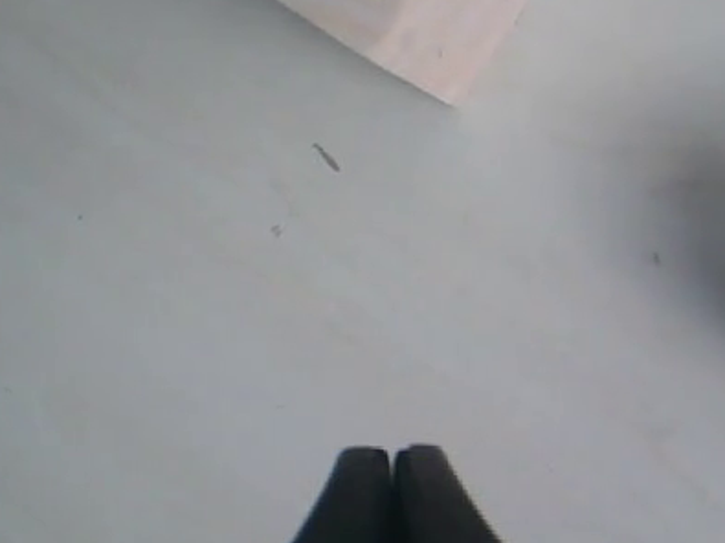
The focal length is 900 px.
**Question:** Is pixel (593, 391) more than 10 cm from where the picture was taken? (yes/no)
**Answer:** Yes.

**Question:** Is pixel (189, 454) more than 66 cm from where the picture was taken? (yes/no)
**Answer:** No.

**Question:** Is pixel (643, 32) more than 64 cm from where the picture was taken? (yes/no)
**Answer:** No.

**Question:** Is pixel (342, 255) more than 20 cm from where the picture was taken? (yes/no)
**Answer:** Yes.

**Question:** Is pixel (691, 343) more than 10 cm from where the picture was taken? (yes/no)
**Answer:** Yes.

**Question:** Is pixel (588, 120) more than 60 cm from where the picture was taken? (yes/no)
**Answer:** No.

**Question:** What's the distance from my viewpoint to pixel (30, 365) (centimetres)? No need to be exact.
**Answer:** 37 cm.

